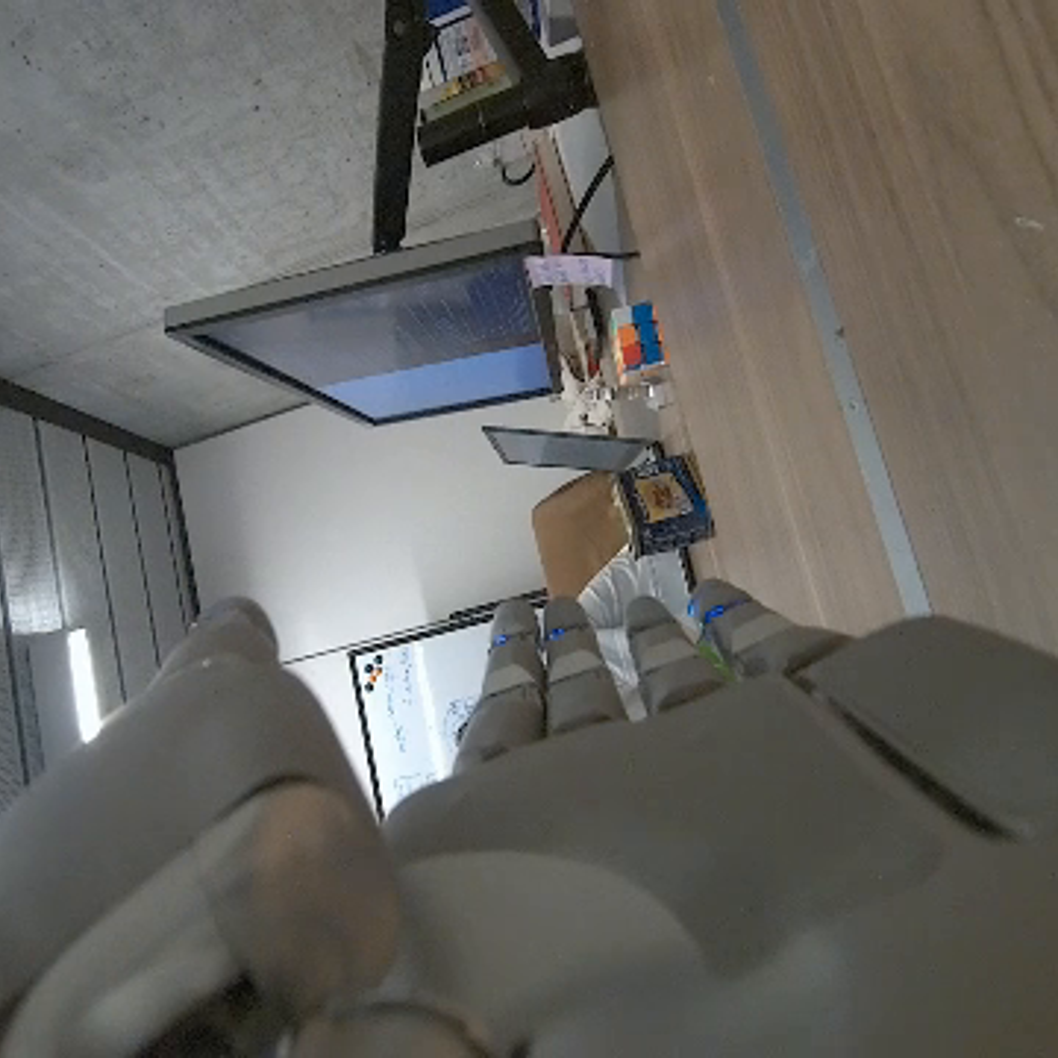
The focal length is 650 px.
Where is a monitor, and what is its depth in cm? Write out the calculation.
Pixel: (374, 333)
Endpoints: (249, 369), (548, 305)
Size in pixels = sqrt((548 - 249)**2 + (369 - 305)**2) = 306 px
Physical size ~ 35.7 cm
Depth = focal length * physical size / size in pixels = 650 * 35.7 / 306 = 75.8 cm
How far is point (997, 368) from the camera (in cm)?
17.0
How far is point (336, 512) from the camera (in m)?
2.47
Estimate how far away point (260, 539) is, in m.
2.51
